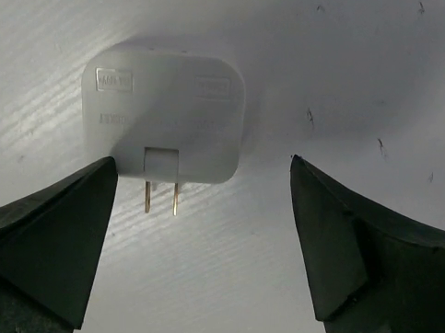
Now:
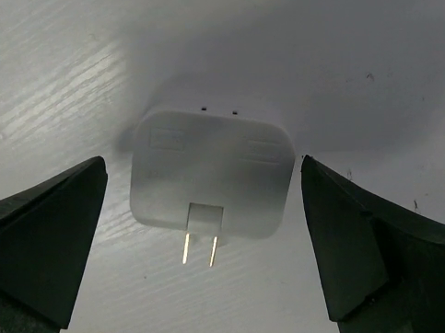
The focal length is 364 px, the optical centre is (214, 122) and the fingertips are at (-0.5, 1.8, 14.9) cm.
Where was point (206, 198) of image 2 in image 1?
[161, 141]
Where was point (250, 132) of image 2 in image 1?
[197, 69]
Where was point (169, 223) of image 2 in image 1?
[126, 171]
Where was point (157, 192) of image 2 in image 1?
[110, 138]
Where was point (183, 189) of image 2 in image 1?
[136, 132]
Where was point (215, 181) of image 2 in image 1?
[167, 123]
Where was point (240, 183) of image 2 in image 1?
[192, 123]
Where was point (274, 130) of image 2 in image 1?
[221, 65]
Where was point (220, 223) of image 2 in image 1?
[177, 167]
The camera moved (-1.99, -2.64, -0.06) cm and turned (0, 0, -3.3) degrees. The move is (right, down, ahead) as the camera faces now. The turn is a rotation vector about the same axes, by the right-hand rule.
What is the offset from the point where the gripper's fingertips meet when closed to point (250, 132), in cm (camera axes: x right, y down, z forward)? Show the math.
Match in image 1: (197, 69)
Lens distortion: small
Corrected for the turn = (197, 69) rotated by (0, 0, 3.3) degrees = (200, 68)
Disparity in y = 68 − 132 = -64 px
Pixels from centre = 68 − 122 = -54 px
Depth = (focal length × move down − pixels from centre × move ahead) / disparity = (364 × (-2.64) − (-54) × (-0.06)) / (-64) = (-960.96 − 3.24) / (-64) = -964.2 / (-64) = 15.1 cm
Right of the camera = (x − centre x) × depth / focal length = (250 − 214) × 15.1 / 364 = 1.5 cm
Down from the camera = (y − centre y) × depth / focal length = (132 − 122) × 15.1 / 364 = 0.4 cm
From the fingertips = (right, down, depth) − fingertips = (1.5, 0.4, 15.1) − (-0.5, 1.8, 14.9) = (2.0, -1.4, 0.2) cm
If I closed now, would that point be between the fingertips? maybe
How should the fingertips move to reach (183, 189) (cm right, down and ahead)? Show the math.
Match in image 1: (136, 132)
Lens distortion: small
Corrected for the turn = (136, 132) rotated by (0, 0, 3.3) degrees = (136, 127)
Disparity in y = 127 − 189 = -62 px
Pixels from centre = 127 − 122 = 5 px
Depth = (focal length × move down − pixels from centre × move ahead) / disparity = (364 × (-2.64) − 5 × (-0.06)) / (-62) = (-960.96 − (-0.3)) / (-62) = -960.66 / (-62) = 15.5 cm
Right of the camera = (x − centre x) × depth / focal length = (183 − 214) × 15.5 / 364 = -1.3 cm
Down from the camera = (y − centre y) × depth / focal length = (189 − 122) × 15.5 / 364 = 2.9 cm
From the fingertips = (right, down, depth) − fingertips = (-1.3, 2.9, 15.5) − (-0.5, 1.8, 14.9) = (-0.8, 1.1, 0.6) cm
If I closed now, would that point be between the fingertips? maybe
